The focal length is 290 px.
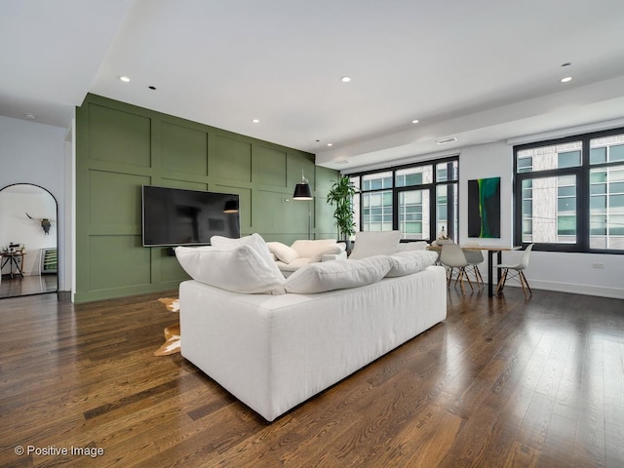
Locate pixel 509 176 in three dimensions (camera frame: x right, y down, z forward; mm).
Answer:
(3618, -1045, 5289)

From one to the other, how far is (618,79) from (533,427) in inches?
175

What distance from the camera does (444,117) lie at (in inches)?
192

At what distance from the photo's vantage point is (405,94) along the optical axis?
13.1 ft

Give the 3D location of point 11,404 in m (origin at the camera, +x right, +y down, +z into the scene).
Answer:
(-1.69, 0.95, 1.62)

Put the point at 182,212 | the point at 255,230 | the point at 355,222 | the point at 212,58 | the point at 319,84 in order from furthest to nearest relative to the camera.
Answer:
the point at 355,222, the point at 255,230, the point at 182,212, the point at 319,84, the point at 212,58

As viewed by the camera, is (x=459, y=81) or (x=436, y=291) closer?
(x=436, y=291)

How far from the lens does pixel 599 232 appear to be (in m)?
4.56

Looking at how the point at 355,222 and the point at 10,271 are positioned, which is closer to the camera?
the point at 10,271

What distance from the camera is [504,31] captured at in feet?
8.92

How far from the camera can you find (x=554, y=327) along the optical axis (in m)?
2.95

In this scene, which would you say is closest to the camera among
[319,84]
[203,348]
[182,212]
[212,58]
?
[203,348]

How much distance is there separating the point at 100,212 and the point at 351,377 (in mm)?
4195

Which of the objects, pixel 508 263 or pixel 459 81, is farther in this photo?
pixel 508 263

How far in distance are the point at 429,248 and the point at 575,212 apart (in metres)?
2.32

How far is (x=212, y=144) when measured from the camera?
5.34 meters

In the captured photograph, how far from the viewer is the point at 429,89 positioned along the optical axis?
12.7 ft

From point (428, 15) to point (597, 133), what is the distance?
13.2ft

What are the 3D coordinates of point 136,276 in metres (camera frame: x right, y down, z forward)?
(-2.73, 0.66, 4.48)

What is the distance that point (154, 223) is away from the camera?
15.0 ft

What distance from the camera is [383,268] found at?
207cm

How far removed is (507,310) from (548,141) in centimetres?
331

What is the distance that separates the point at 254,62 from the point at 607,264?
227 inches
